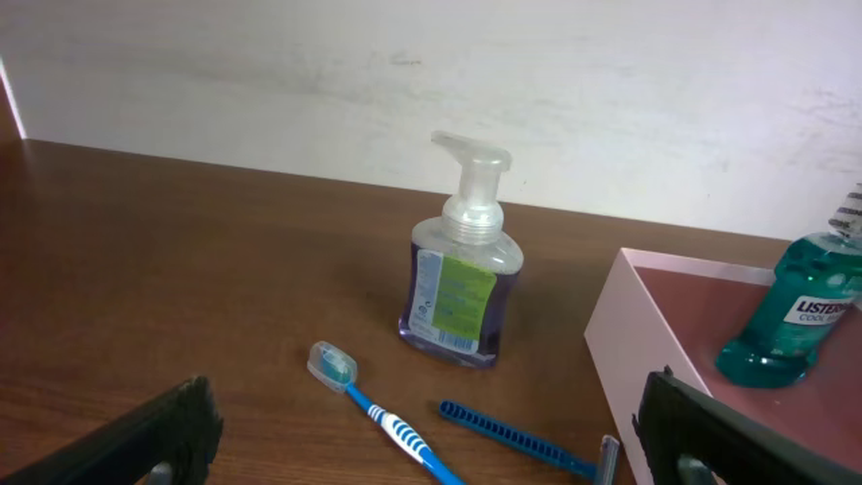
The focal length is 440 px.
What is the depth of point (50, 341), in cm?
30.7
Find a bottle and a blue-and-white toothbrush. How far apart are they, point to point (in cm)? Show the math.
Bottle: at (468, 257), depth: about 29.1 cm
Blue-and-white toothbrush: at (333, 369), depth: about 29.9 cm
Gap in the image plane: about 11.9 cm
Depth gap = 29.9 - 29.1 = 0.8 cm
Total distance = sqrt(gap in the image plane^2 + depth gap^2) = sqrt(11.9^2 + 0.8^2) = 11.9 cm
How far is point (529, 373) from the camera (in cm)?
34.4
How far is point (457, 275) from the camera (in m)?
0.30
